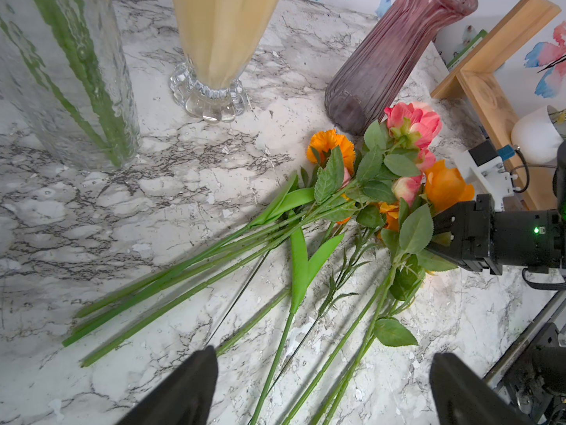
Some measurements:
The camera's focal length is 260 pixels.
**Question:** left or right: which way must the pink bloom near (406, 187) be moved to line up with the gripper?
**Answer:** left

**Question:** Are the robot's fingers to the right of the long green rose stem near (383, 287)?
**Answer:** no

